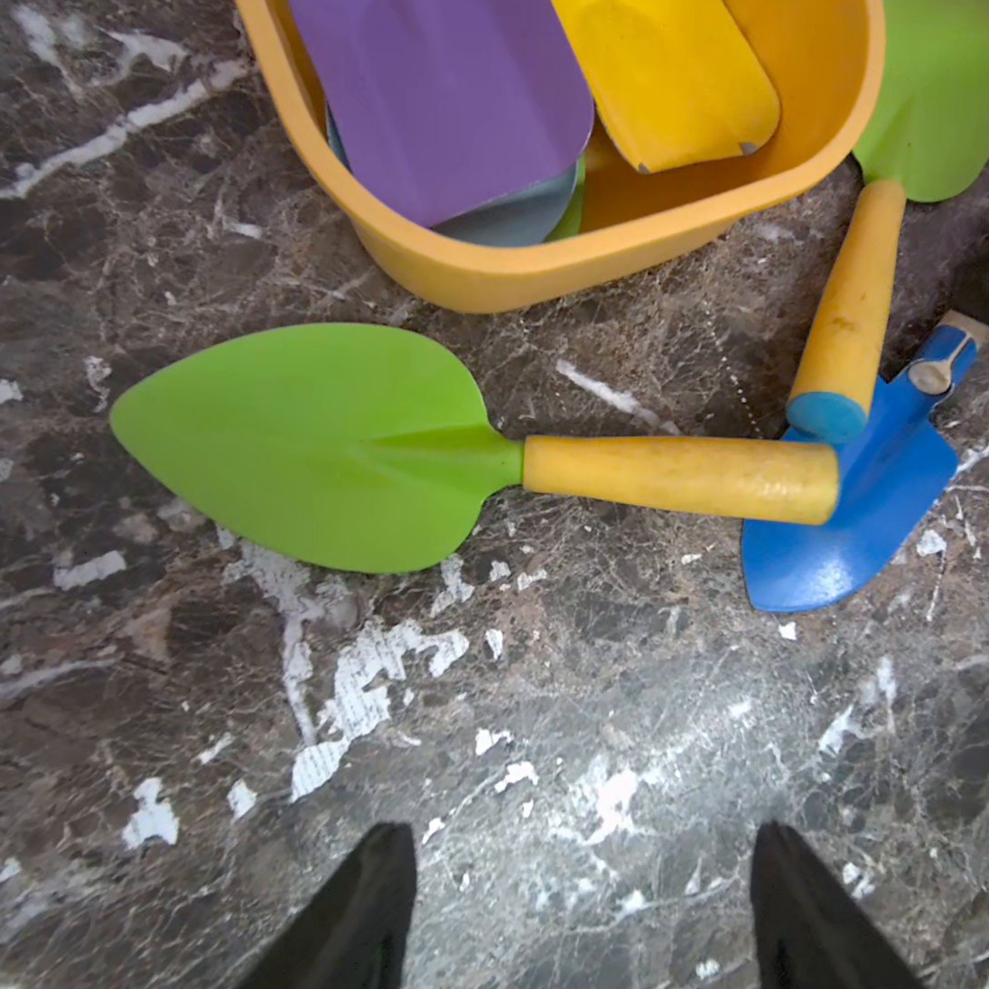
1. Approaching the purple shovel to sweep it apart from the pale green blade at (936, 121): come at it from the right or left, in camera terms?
right
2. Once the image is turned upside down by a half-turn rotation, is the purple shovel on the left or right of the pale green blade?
right
